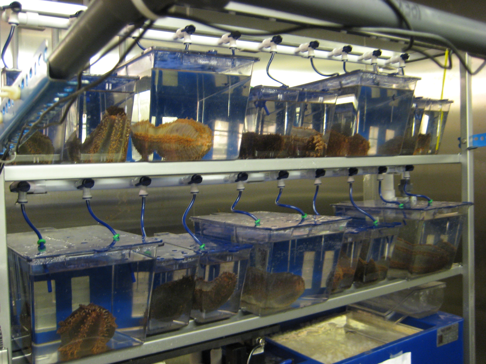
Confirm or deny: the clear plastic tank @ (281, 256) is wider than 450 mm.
no
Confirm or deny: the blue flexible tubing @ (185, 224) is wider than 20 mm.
no
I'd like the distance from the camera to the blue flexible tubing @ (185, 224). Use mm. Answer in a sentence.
From the lens, the blue flexible tubing @ (185, 224) is about 1514 mm away.
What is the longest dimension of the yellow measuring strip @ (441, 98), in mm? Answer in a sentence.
From one end to the other, the yellow measuring strip @ (441, 98) is roughly 294 mm.
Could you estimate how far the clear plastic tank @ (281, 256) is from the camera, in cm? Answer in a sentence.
The distance between the lens and the clear plastic tank @ (281, 256) is 143.1 cm.
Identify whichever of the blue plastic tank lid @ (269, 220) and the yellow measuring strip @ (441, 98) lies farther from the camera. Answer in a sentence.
Checking the blue plastic tank lid @ (269, 220) against the yellow measuring strip @ (441, 98), the farther from the camera turns out to be the yellow measuring strip.
